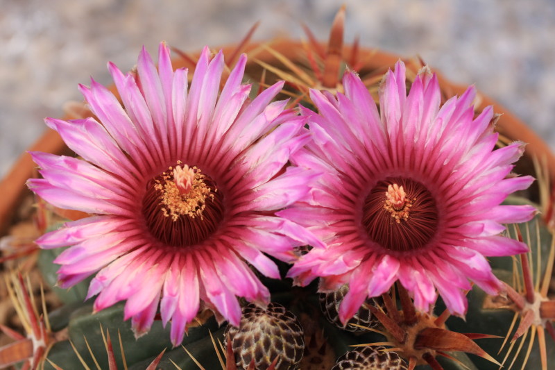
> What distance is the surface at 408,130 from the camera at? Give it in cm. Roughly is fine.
approx. 16 cm
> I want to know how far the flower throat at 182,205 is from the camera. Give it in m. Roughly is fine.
approx. 0.17 m
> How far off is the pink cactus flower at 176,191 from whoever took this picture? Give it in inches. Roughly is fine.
approx. 7 in
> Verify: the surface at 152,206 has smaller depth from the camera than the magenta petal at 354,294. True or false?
false
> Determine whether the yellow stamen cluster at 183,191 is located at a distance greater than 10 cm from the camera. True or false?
true
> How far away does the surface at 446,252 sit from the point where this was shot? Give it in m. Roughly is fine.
approx. 0.15 m
